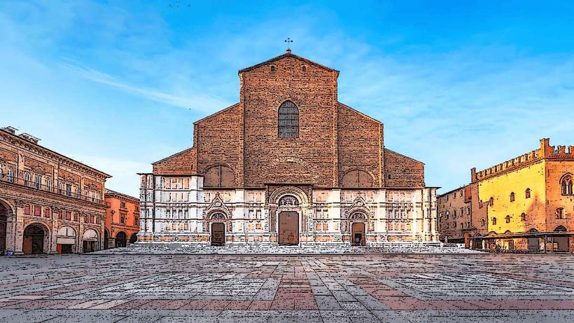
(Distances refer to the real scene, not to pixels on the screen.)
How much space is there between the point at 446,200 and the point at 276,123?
3398cm

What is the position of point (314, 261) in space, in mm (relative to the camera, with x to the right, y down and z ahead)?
(1409, 5102, 27250)

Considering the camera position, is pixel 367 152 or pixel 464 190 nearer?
pixel 367 152

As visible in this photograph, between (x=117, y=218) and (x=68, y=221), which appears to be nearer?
(x=68, y=221)

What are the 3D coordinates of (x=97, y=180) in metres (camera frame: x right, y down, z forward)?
(-19.43, 1.94, 54.84)

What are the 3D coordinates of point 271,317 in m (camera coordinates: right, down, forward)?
(-0.24, 2.39, 8.23)

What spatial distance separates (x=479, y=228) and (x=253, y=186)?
91.2 ft

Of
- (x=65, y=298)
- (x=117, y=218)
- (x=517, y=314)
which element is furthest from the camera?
(x=117, y=218)

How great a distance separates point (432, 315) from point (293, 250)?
34572mm

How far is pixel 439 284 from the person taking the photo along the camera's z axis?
1320 centimetres

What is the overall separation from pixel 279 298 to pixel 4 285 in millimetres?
7490

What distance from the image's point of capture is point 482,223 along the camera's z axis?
193ft

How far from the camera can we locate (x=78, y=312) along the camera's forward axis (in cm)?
860

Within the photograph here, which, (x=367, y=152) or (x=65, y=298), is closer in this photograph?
(x=65, y=298)

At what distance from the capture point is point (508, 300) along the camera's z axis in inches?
394

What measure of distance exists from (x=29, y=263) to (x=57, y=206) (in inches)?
751

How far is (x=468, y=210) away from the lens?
2495 inches

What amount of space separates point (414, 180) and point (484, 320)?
41.1 m

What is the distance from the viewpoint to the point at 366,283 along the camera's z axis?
1360 centimetres

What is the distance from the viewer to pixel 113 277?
15977 mm

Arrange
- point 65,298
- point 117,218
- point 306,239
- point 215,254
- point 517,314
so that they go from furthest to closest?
point 117,218 > point 306,239 > point 215,254 > point 65,298 > point 517,314

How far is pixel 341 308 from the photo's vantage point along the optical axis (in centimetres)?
908

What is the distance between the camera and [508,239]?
51938 millimetres
